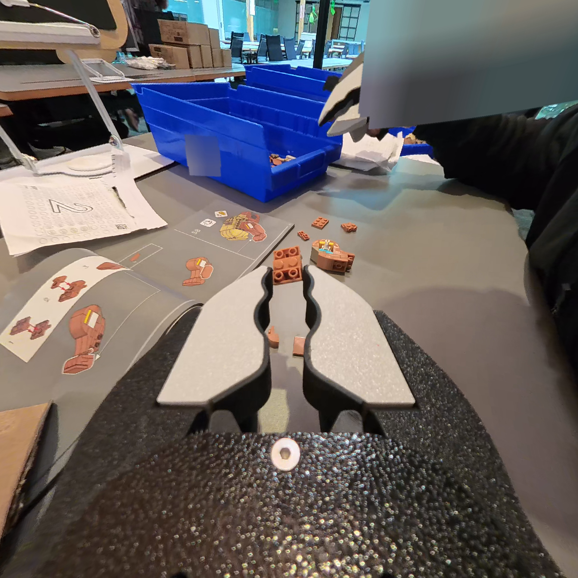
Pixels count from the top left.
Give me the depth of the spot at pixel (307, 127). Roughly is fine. In camera coordinates, the spot at pixel (307, 127) has a depth of 46 cm.
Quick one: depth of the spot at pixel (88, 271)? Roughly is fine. Relative to the camera, the spot at pixel (88, 271) sits at a depth of 19 cm.
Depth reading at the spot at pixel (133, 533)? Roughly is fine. From where the picture was taken, the spot at pixel (133, 533) is about 4 cm away.
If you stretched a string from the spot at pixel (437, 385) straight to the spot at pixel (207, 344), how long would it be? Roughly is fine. As the crow flies, the spot at pixel (437, 385) to the spot at pixel (207, 344) is 7 cm.
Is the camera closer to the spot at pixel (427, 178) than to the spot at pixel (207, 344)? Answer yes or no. no
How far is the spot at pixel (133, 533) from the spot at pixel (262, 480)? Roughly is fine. The estimated distance from the spot at pixel (262, 480) to the spot at pixel (133, 533) is 2 cm.
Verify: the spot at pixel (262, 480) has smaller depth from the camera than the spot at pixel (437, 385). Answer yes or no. yes
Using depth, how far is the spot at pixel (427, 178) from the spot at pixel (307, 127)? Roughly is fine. Going straight from the spot at pixel (427, 178) to the spot at pixel (307, 127) covers 26 cm.
